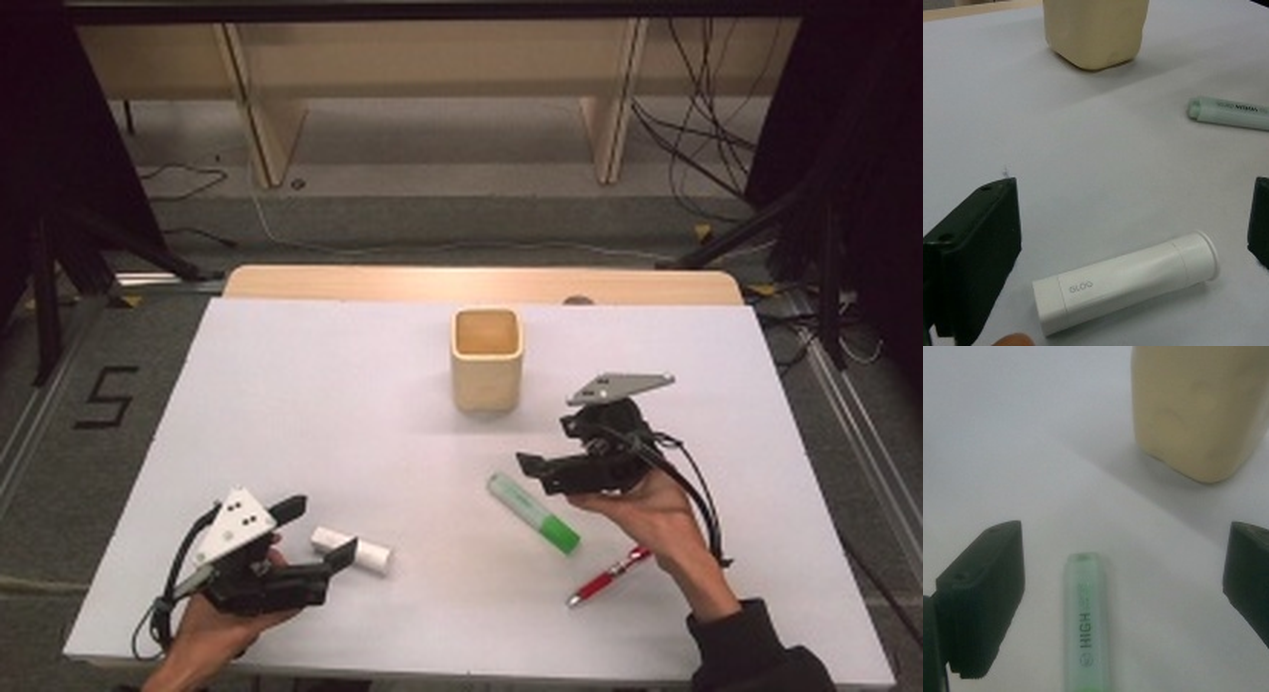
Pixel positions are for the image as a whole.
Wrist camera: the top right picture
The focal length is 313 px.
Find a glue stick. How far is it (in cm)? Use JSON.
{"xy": [1130, 281], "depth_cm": 13.9}
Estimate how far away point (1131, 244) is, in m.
0.18
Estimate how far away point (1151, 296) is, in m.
0.14
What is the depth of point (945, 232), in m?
0.07
